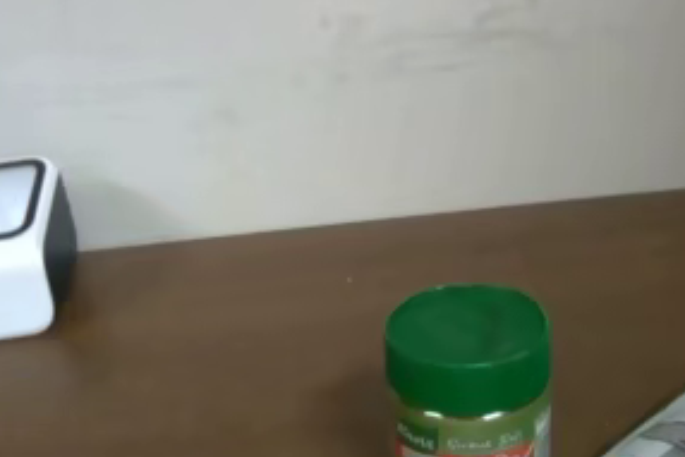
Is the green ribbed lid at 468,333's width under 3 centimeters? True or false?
False
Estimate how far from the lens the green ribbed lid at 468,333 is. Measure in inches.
11.8 inches from the camera.
